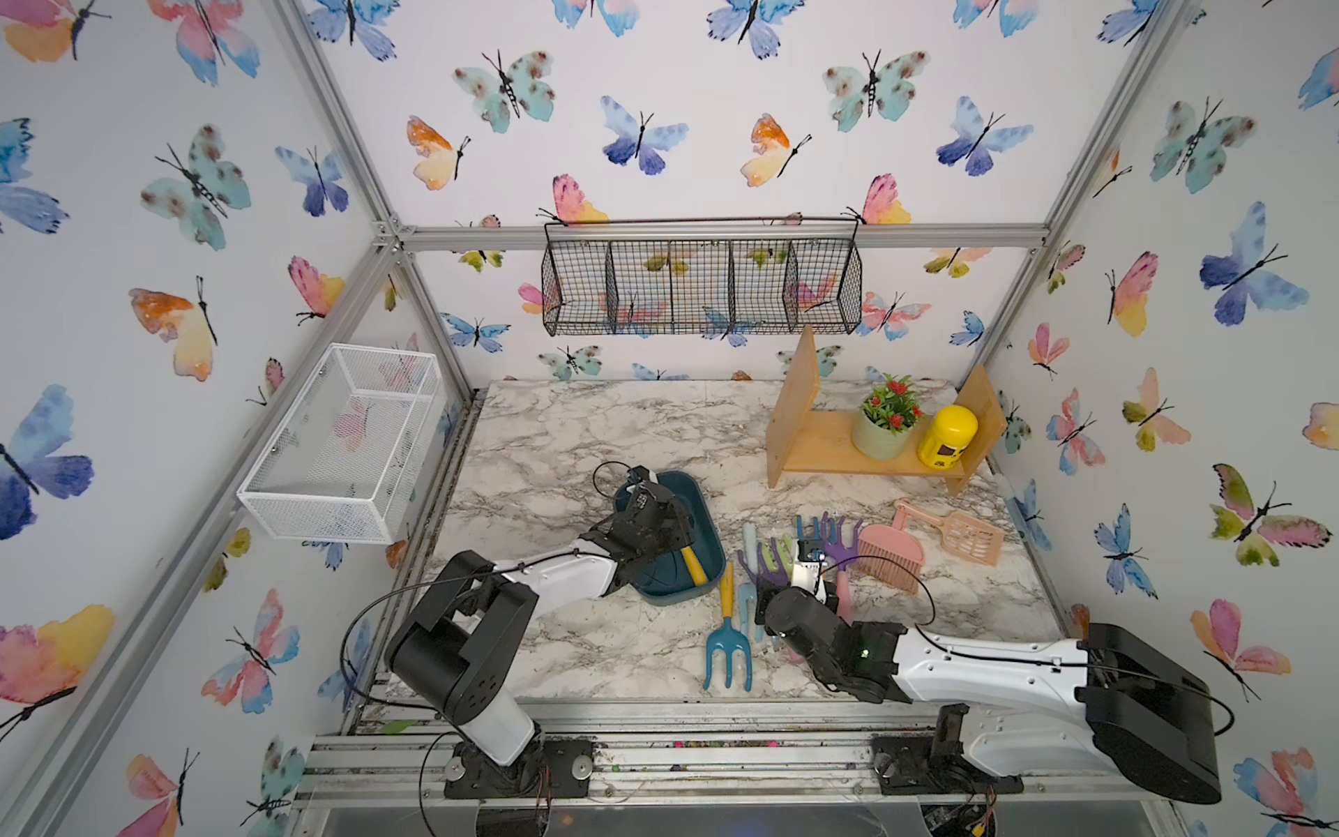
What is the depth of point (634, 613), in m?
0.904
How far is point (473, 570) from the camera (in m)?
0.493
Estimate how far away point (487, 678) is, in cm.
46.2
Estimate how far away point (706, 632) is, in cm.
88.1
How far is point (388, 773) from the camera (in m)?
0.761
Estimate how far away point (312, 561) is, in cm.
80.5
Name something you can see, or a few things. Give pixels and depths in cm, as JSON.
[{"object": "wooden shelf", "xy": [801, 439], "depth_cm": 104.7}, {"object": "pink dustpan scoop", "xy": [982, 543], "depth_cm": 98.2}, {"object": "potted red flower plant", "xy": [888, 417], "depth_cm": 92.1}, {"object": "yellow plastic jar", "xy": [955, 427], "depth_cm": 92.3}]
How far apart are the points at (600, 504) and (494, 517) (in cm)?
20.5
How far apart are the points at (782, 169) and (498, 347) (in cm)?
70.1
